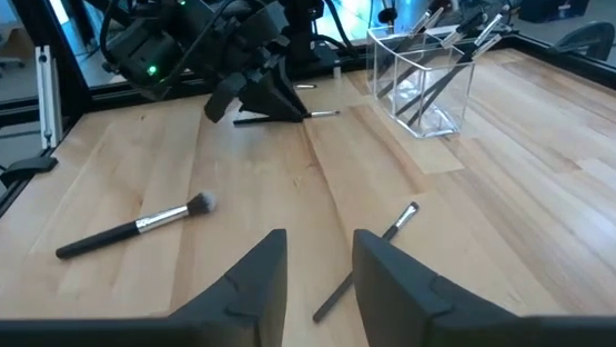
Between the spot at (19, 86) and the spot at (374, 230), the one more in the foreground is the spot at (374, 230).
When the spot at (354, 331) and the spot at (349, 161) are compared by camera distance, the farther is the spot at (349, 161).
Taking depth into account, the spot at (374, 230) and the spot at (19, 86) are 3824 mm apart.
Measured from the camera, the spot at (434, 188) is 334 mm away.
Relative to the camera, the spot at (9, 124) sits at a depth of 542 mm.
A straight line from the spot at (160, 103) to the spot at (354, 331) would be 475 mm long.
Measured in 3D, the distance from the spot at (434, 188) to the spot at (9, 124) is 628 mm.
